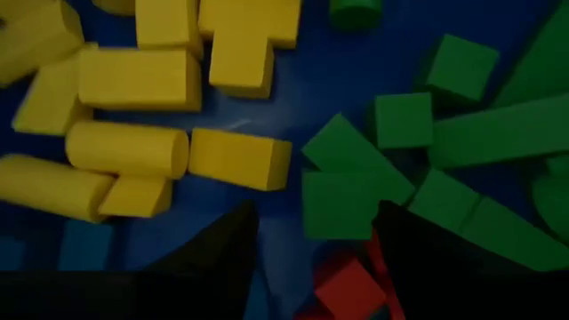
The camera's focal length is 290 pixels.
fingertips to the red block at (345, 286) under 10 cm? Yes.
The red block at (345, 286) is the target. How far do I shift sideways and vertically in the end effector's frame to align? Right by 2.3 cm / down by 6.8 cm.
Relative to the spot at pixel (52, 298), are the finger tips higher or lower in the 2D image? Higher.
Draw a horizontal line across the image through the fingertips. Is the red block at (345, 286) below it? Yes.
